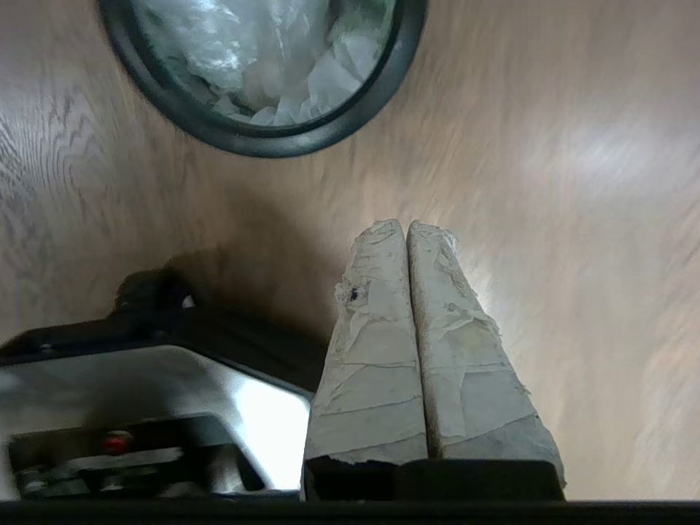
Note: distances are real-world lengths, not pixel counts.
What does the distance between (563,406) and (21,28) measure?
971 millimetres

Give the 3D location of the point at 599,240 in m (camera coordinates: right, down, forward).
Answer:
(0.375, -0.033, 0.698)

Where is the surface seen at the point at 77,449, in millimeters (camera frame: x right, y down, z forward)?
(-302, 207, 524)

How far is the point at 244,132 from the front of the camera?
0.326 meters

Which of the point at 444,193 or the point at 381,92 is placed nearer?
the point at 381,92

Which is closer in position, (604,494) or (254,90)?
(254,90)

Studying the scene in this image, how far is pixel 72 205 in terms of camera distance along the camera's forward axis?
2.286ft

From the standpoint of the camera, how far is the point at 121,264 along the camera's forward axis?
2.391 ft

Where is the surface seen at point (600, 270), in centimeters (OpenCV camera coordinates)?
(38.3, 1.2, 71.2)

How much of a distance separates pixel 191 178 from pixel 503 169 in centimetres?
44.3

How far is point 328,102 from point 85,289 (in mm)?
595

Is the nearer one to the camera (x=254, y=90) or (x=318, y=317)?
(x=254, y=90)

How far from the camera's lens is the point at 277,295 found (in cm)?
74.3

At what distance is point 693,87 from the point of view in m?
0.618

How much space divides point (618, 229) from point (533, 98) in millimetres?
241

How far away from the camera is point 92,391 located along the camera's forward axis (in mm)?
507

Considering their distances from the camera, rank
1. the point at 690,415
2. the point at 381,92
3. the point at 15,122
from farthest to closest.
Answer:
the point at 690,415 > the point at 15,122 > the point at 381,92

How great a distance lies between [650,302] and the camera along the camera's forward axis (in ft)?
2.374

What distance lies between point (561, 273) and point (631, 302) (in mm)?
126

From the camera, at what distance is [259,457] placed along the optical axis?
516mm

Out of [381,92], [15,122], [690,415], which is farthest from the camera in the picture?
[690,415]

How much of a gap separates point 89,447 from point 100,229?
0.325 meters

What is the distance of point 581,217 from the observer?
68.7 cm
